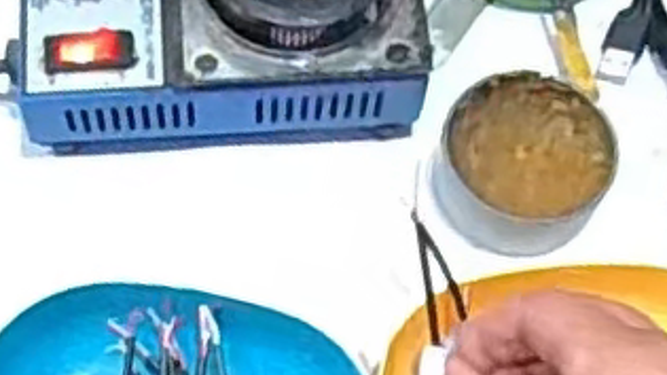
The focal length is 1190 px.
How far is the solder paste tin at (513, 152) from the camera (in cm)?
44.7
